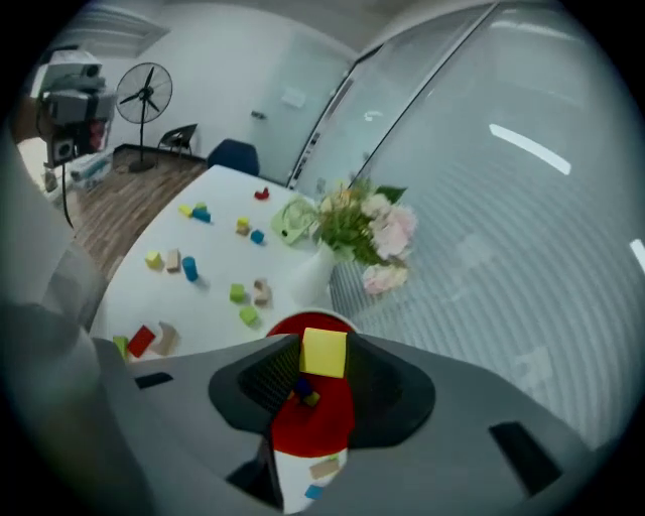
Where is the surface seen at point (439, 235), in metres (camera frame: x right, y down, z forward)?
(0.245, -0.048, 0.275)

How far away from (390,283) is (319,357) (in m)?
0.142

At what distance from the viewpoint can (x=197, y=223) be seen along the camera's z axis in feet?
1.297

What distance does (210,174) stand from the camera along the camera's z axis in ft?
1.894

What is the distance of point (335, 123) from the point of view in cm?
100.3

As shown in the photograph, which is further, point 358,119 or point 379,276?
point 358,119

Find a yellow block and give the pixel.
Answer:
(325, 353)

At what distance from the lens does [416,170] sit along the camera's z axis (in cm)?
34.1

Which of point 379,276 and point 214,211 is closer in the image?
point 379,276

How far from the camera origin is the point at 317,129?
5.769ft

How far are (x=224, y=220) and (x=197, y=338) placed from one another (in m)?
0.379

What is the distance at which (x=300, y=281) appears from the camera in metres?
0.366

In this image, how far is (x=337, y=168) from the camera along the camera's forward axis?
756 mm

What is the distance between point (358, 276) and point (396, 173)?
1.135 ft

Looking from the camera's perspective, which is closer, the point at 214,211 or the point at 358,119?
the point at 214,211

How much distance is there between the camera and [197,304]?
27.3 centimetres

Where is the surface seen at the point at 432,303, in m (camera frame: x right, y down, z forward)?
(0.219, 0.092, 0.262)

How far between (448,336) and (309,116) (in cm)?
254.3
